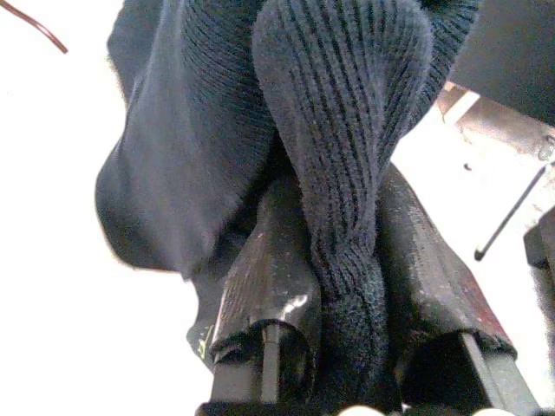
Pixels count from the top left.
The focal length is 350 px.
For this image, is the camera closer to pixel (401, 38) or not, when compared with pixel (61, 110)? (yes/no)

Yes.

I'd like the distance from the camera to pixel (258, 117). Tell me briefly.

Maybe 0.071 m.

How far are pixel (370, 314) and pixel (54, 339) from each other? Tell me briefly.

About 0.789 m, straight-line.

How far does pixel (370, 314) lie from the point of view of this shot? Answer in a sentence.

Pixel (370, 314) sits about 0.058 m away.

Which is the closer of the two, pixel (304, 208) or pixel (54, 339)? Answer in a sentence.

Pixel (304, 208) is closer to the camera.

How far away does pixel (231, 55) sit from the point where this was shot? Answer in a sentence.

I'd say 0.068 m.

